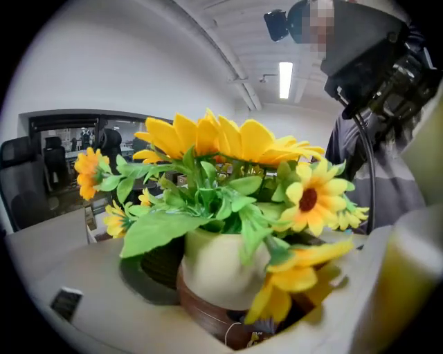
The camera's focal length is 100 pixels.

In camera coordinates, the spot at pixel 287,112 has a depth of 266 centimeters.
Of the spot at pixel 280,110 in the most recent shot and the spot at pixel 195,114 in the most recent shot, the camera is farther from the spot at pixel 280,110 in the most recent shot.
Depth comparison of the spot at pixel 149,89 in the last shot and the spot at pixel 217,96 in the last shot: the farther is the spot at pixel 217,96 in the last shot.
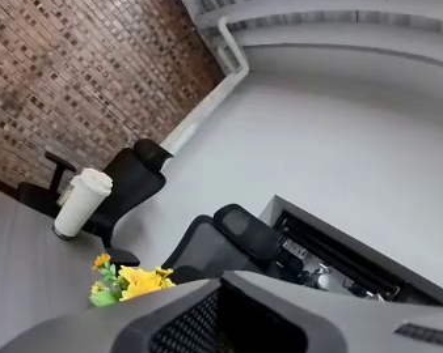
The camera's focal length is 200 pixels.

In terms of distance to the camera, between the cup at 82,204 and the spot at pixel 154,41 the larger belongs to the spot at pixel 154,41.
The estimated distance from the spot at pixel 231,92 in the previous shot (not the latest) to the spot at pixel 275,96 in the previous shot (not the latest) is 135 centimeters.
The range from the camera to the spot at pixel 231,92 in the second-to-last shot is 265 centimeters.
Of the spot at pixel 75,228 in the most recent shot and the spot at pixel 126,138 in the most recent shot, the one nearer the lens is the spot at pixel 75,228 in the most recent shot.
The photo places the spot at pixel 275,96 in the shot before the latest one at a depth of 267 centimeters.
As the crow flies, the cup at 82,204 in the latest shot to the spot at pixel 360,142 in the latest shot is 148 centimeters.
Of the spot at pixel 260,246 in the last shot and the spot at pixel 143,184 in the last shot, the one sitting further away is the spot at pixel 143,184 in the last shot.
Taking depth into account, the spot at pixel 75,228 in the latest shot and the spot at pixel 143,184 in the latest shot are 79 centimeters apart.
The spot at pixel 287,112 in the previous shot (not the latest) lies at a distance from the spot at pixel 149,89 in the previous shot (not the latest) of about 334 centimeters.
